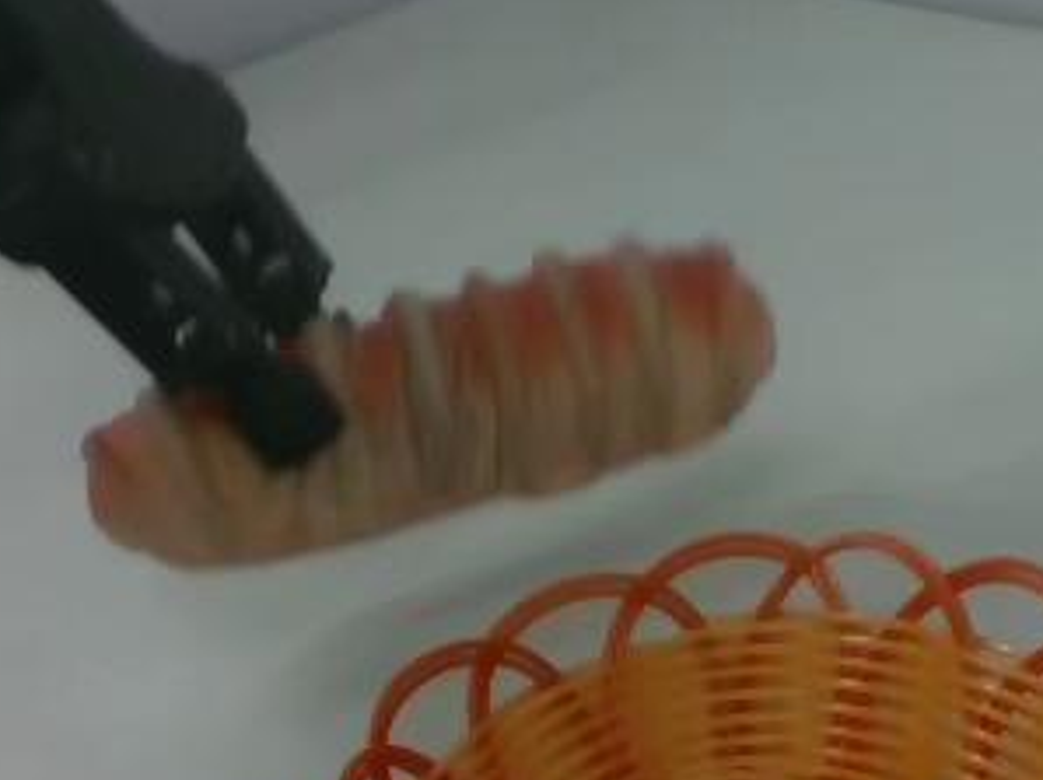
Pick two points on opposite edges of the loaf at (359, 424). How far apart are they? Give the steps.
Physical size ~ 14.0 cm
Opposite edges: (90, 495), (770, 317)
Size in the image = sqrt((770 - 90)**2 + (495 - 317)**2) = 703 px
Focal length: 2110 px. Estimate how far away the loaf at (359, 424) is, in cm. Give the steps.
Distance = focal length * physical size / size in the image = 2110 * 14.0 / 703 = 42.0 cm
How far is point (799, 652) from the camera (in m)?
0.376
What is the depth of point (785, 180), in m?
0.657
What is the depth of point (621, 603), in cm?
41.6
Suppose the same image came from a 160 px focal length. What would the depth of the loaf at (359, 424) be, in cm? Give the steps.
Distance = focal length * physical size / size in the image = 160 * 14.0 / 703 = 3.2 cm
